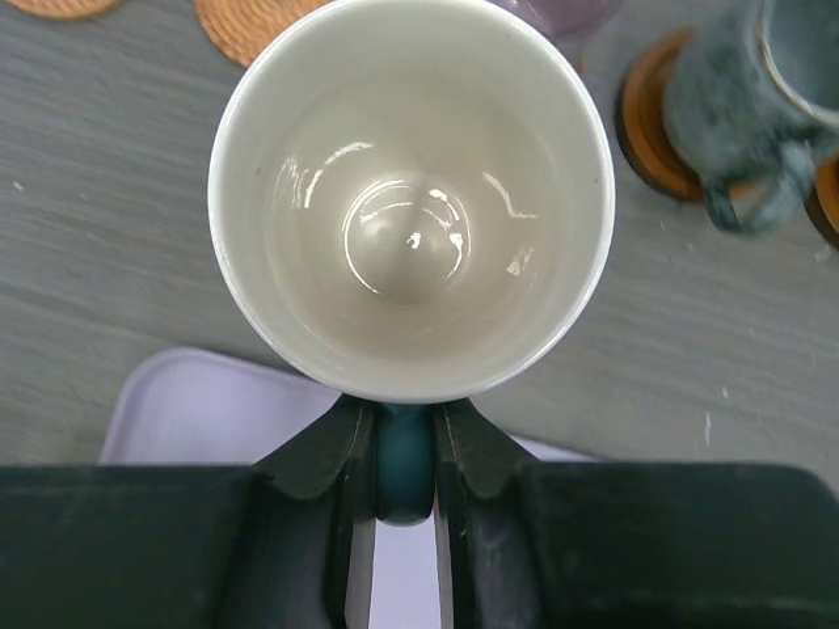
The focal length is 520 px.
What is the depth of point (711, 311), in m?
0.316
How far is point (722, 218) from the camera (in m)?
0.272
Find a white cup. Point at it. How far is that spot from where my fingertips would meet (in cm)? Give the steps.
Where the fingertips would meet: at (404, 382), depth ≈ 14.9 cm
White cup: at (414, 275), depth ≈ 15.1 cm
Ahead = object depth − fingertip depth = 15.1 − 14.9 = 0.2 cm
Right of the fingertips ≈ 0.3 cm
Down from the fingertips ≈ -3.1 cm
Distance = √(ahead² + right² + down²) = √(0.2² + 0.3² + (-3.1)²) = 3.1 cm
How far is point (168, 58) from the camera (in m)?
0.303
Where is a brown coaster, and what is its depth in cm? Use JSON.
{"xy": [240, 26], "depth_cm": 30.3}
